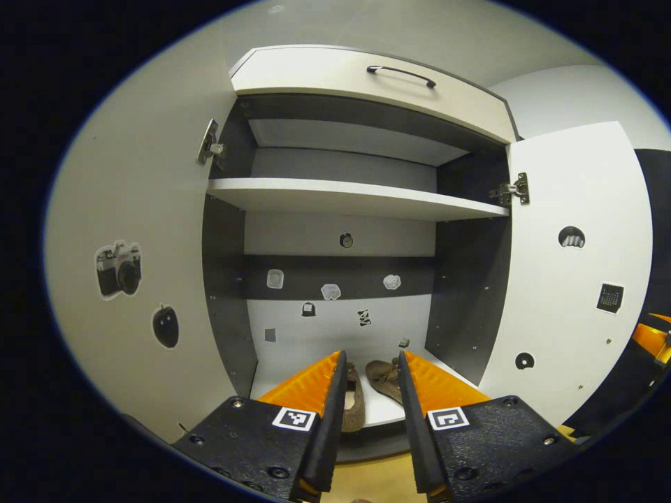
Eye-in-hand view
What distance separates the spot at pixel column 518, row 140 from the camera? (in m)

0.275 m

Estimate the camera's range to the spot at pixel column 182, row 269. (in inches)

7.0 in

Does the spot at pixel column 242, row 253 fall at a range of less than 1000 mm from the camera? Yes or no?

yes

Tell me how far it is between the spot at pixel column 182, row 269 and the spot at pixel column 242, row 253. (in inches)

12.2 in

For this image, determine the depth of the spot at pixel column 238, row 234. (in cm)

44.7 cm

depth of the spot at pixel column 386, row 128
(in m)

0.354 m

